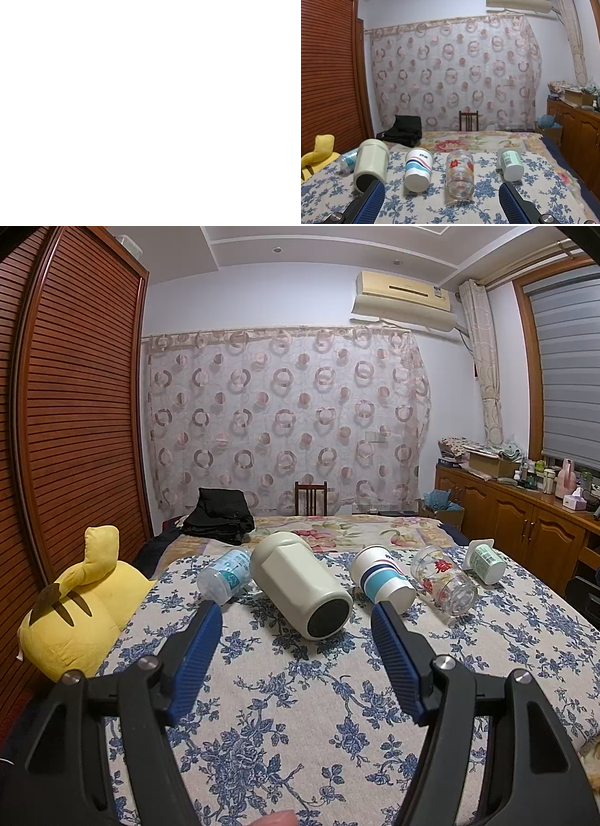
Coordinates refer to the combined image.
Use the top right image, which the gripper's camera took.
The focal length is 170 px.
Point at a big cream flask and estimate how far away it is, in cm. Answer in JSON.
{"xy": [371, 165], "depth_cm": 32.3}
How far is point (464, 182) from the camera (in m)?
0.29
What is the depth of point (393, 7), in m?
1.83
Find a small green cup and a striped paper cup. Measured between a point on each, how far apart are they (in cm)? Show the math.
Small green cup: at (511, 164), depth ~ 33.0 cm
Striped paper cup: at (418, 170), depth ~ 33.1 cm
Difference across the image ~ 19.2 cm
Depth difference = 33.1 - 33.0 = 0.1 cm
Distance = sqrt(difference across the image**2 + depth difference**2) = sqrt(19.2**2 + 0.1**2) = 19.2 cm
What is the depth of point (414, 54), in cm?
200.3
